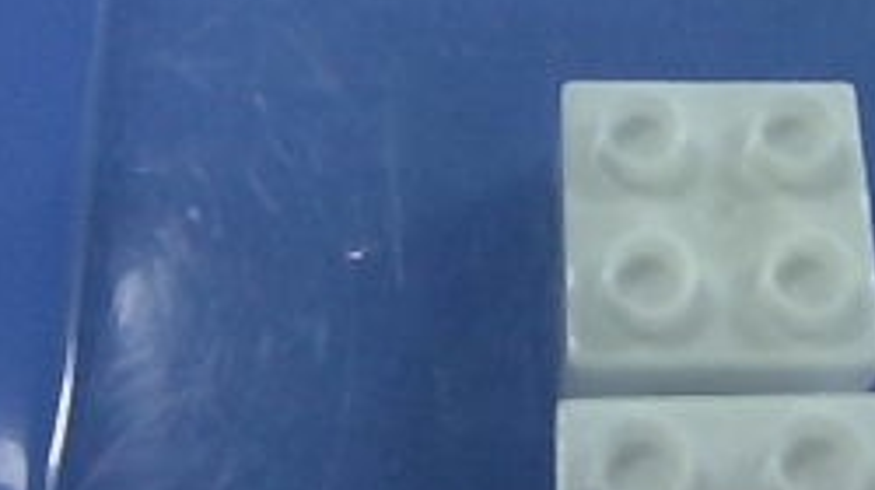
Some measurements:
1. Looking at this image, is the white block at <722, 274> too wide for a gripper whose fingers open to 3 inches? (Y/N)
N
2. Should the white block at <722, 274> go left or right if it is to be horizontally centred in this photo?
left
